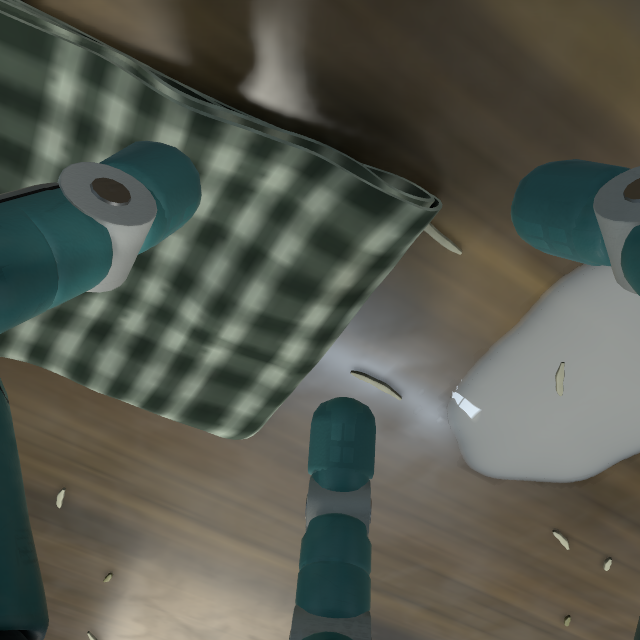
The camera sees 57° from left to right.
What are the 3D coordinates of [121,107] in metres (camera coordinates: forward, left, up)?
(0.145, 0.049, 0.053)

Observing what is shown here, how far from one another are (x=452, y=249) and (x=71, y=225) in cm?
11.3

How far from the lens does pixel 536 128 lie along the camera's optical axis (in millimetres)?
149

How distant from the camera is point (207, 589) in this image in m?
0.316

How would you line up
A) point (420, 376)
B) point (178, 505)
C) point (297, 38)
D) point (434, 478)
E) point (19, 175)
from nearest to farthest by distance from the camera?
1. point (297, 38)
2. point (19, 175)
3. point (420, 376)
4. point (434, 478)
5. point (178, 505)

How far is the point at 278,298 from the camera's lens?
0.172 meters

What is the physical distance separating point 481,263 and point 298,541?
0.562ft

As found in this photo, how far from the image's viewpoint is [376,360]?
203mm

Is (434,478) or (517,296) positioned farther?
(434,478)

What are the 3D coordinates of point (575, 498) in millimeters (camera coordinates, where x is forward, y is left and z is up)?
(243, -106, -74)

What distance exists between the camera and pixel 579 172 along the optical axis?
10.5cm

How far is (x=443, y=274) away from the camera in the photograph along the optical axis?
179 millimetres

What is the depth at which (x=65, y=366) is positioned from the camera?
0.650 feet

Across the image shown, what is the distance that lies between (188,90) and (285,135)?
26 millimetres

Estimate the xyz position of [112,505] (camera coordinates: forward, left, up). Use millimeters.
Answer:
(271, 96, -86)

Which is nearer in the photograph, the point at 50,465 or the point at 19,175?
the point at 19,175

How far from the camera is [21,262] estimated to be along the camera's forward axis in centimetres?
7.9

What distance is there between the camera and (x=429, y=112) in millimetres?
148

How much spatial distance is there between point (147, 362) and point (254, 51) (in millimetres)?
106

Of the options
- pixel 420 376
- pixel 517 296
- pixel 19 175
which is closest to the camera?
pixel 19 175

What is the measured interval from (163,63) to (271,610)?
28.9 centimetres

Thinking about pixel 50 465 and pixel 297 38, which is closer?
pixel 297 38

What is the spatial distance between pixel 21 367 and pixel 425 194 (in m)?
0.160
